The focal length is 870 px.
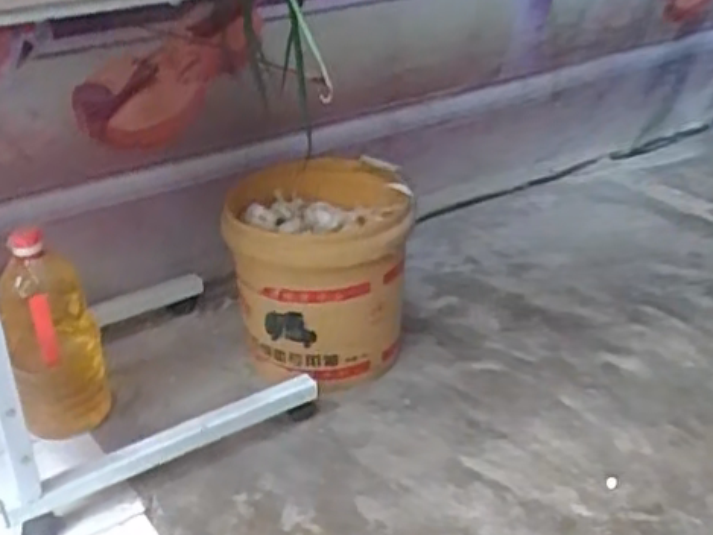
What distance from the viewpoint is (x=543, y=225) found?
1.540 metres

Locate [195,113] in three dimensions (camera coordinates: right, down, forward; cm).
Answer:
(-23.8, -22.8, 127.3)

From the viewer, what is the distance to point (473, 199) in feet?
5.209

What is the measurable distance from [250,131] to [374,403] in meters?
0.449

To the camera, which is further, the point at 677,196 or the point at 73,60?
the point at 677,196

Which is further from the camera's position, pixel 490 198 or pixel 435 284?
pixel 490 198

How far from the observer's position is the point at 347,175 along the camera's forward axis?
3.977 ft

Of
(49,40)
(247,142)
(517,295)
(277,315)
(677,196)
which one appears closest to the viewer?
(49,40)

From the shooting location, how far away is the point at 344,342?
3.678 ft

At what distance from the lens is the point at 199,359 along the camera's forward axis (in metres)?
1.282

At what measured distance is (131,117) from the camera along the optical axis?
3.929 ft

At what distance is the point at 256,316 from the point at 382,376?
189mm

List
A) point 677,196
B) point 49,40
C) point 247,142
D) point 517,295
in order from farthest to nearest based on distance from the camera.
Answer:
point 677,196 > point 517,295 > point 247,142 > point 49,40

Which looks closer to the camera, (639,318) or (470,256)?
(639,318)

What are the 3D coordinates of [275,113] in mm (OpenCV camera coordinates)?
(-123, -236, 1321)

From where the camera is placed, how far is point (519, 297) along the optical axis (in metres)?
1.399

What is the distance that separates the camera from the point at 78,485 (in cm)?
96.5

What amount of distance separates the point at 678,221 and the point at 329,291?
703mm

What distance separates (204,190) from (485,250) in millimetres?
520

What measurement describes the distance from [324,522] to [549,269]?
657 mm

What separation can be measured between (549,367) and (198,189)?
0.546 meters

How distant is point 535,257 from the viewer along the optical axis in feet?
4.811

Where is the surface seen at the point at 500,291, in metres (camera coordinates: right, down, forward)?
(0.233, 0.038, 1.411)
